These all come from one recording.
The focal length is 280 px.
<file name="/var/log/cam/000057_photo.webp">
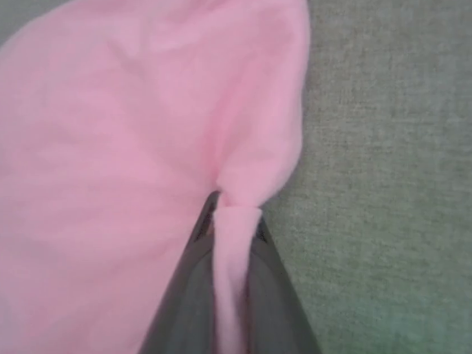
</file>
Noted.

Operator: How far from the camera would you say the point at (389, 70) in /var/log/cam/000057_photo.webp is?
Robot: 9.6 cm
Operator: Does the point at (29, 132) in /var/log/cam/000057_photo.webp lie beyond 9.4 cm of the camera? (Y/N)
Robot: Y
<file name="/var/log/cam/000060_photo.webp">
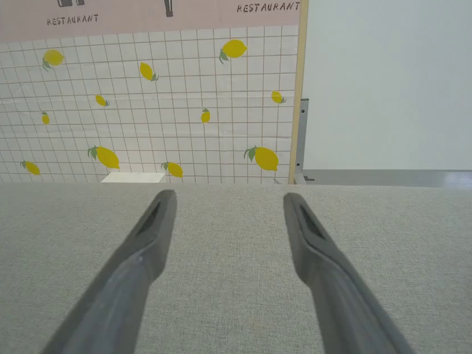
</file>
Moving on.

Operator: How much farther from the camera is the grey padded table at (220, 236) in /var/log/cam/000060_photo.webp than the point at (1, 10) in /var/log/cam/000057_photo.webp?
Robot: 12.5 cm
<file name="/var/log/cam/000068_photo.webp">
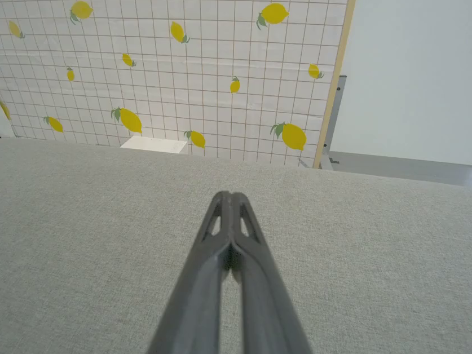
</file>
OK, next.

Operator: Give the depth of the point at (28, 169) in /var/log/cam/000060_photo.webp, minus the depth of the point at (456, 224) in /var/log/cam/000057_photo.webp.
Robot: 98.7 cm
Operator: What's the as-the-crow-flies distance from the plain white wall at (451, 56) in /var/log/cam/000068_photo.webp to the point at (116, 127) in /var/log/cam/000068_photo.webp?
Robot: 115.5 cm
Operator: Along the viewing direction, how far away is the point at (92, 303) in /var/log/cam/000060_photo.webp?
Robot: 6.1 cm
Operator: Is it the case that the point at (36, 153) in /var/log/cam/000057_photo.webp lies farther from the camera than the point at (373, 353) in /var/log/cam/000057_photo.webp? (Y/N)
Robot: Y
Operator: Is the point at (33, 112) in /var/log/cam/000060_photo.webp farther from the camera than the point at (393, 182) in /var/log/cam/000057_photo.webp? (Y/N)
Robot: Y
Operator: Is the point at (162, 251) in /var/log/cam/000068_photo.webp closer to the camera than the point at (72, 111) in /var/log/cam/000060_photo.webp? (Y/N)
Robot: Y
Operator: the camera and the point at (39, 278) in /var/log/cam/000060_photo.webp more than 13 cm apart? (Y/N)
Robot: Y
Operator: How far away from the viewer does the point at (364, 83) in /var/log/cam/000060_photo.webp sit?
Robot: 99.8 cm
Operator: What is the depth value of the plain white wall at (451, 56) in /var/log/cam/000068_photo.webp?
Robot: 88.1 cm
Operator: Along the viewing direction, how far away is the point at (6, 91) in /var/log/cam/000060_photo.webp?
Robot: 92.3 cm
